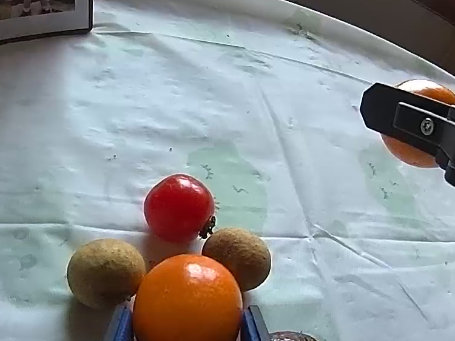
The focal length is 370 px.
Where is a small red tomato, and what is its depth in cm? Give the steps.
Position in the image: (179, 205)
Endpoints: (147, 221), (211, 197)
Apparent size = √((211 − 147)² + (221 − 197)²) = 68 px
Actual size ≈ 2.9 cm
Distance from the camera = focal length × actual size ÷ apparent size = 370 × 2.9 ÷ 68 = 15.8 cm
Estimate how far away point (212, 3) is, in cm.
32.9
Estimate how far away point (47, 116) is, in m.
0.195
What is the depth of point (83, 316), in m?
0.135
